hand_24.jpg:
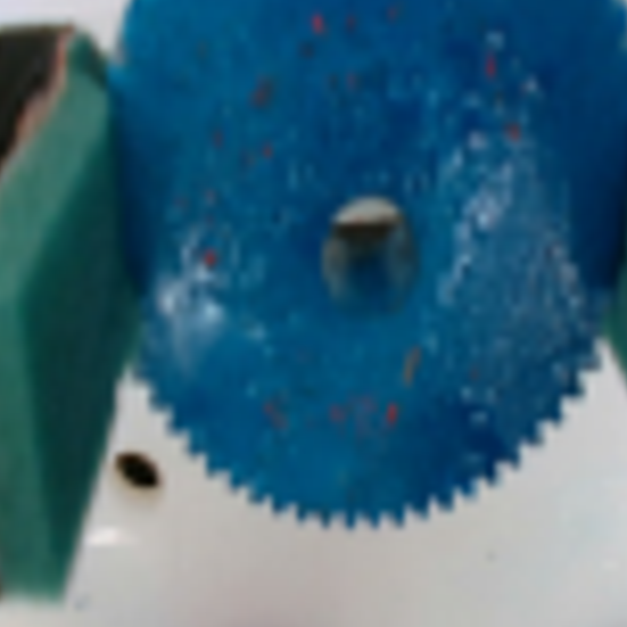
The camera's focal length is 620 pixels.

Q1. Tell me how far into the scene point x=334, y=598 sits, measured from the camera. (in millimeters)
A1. around 322 millimeters

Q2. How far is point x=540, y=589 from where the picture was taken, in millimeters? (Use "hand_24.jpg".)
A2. around 326 millimeters

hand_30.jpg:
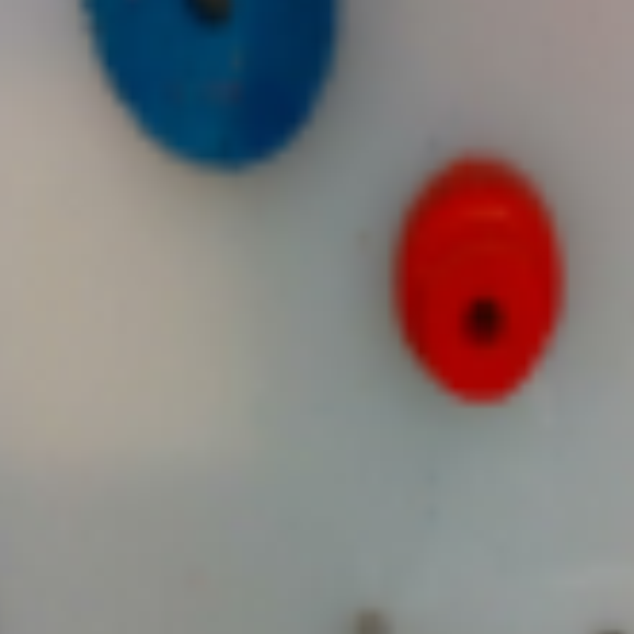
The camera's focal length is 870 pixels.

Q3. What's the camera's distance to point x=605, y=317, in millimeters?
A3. around 285 millimeters

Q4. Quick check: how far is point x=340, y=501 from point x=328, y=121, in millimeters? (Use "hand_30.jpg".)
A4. around 141 millimeters

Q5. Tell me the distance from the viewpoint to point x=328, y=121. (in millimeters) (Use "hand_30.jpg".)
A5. around 281 millimeters

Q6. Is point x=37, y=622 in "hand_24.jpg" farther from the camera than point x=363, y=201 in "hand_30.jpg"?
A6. yes

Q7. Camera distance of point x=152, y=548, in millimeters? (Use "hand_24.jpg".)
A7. around 317 millimeters

